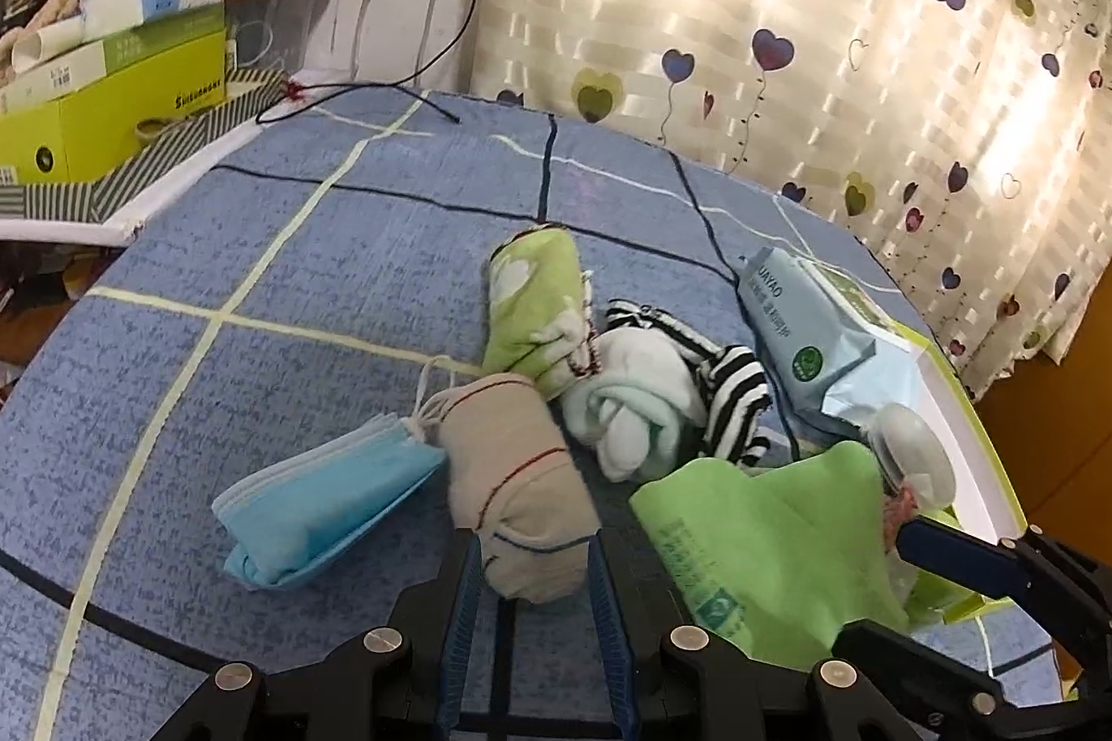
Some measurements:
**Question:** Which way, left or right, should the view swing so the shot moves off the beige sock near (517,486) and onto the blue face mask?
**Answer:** left

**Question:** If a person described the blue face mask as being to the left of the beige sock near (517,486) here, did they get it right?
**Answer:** yes

